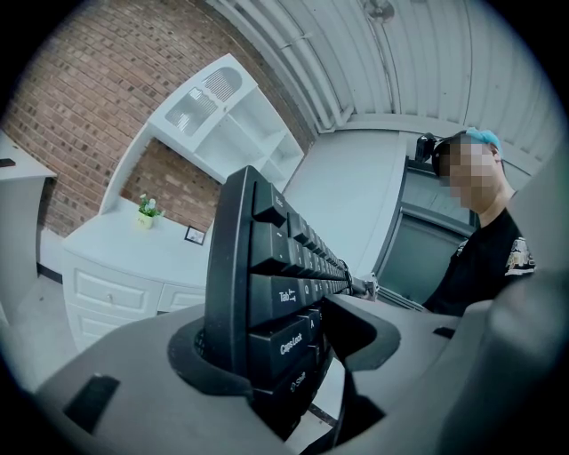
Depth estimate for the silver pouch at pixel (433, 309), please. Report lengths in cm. not in the image
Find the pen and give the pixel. not in view
What distance is there between the surface at (178, 167) and the keyboard at pixel (258, 259)? Report lengths in cm. about 110.8 centimetres
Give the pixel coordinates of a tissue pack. no tissue pack in view
depth of the surface at (216, 228)
Report lengths in cm. about 7.4 centimetres
